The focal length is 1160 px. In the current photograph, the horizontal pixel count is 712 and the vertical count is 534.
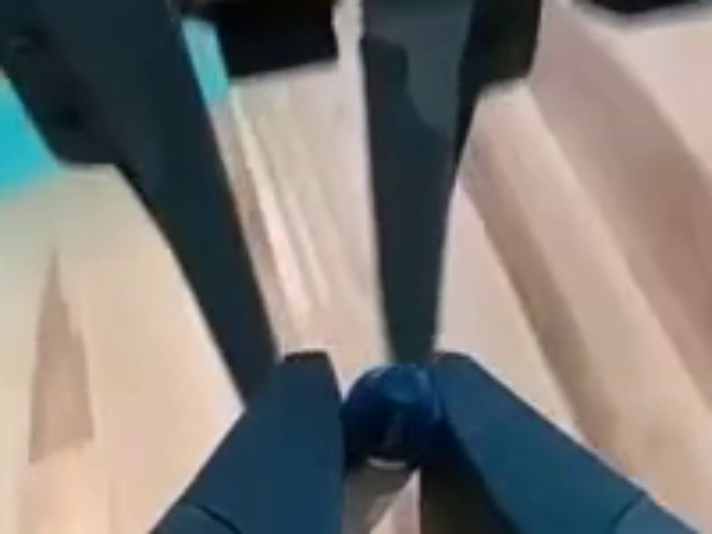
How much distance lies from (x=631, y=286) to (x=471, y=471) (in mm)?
378

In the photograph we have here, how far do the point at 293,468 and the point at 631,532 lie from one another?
0.02 m

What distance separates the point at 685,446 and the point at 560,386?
4.9cm

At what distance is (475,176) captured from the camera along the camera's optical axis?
505mm

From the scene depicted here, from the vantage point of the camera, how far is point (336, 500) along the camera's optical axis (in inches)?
3.05

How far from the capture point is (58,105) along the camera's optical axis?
0.17m

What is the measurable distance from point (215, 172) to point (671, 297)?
31.1cm

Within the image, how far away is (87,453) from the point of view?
47.6cm

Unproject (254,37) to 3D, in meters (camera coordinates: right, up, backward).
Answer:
(-0.019, 0.043, -0.213)

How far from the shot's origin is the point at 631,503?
3.09 inches

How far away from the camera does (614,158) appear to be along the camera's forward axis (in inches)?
19.20

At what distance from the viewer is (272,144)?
0.56 m

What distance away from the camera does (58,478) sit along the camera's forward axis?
1.553 ft

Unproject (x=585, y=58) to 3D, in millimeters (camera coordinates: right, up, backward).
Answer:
(103, 94, -526)

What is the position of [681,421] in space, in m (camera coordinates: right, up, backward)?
(0.112, -0.053, -0.411)

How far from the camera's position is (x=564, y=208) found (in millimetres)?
480
